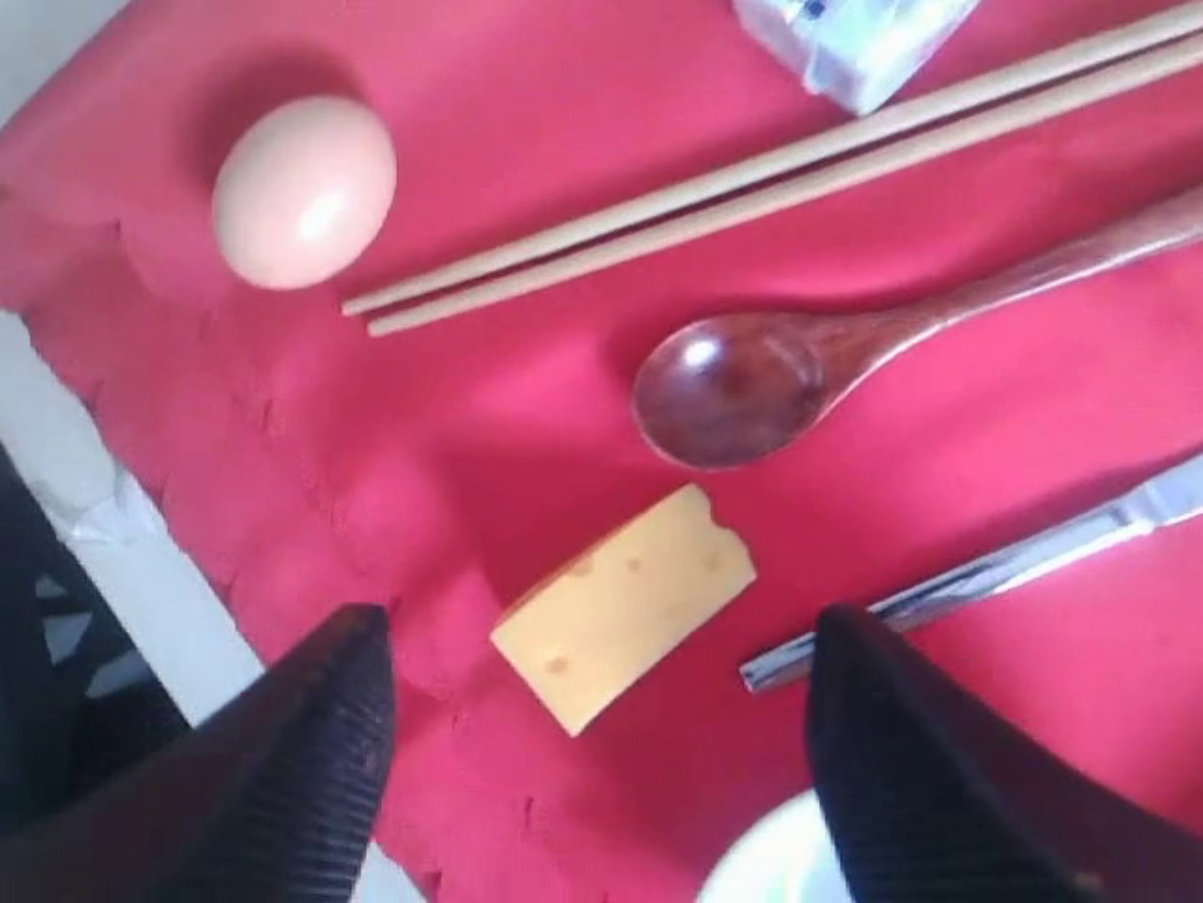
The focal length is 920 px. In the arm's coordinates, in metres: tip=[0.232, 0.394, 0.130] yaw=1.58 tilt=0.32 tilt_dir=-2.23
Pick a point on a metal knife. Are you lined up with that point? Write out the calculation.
Metal knife: pixel (1168, 499)
Going straight down, the gripper lands at: (722, 467)
Error right in the image ≈ 0.108 m
Error up in the image ≈ -0.002 m
Image right, in the arm's axes = (cos(yaw), sin(yaw)) = (cos(1.58), sin(1.58)) = (-0.009, 1.000)
Image up, in the arm's axes = (-sin(yaw), cos(yaw)) = (-1.000, -0.009)
Move = error right * image right + error up * image up = 0.108 * (-0.009, 1.000) + (-0.002) * (-1.000, -0.009) = (0.001, 0.108) m
Goal = tip + move = (0.232, 0.394) + (0.001, 0.108) = (0.233, 0.502) m
Distance to move = sqrt(0.001^2 + 0.108^2) = 0.108 m
Lined up (within 0.02 m)? 0.108 >= 0.02, so no
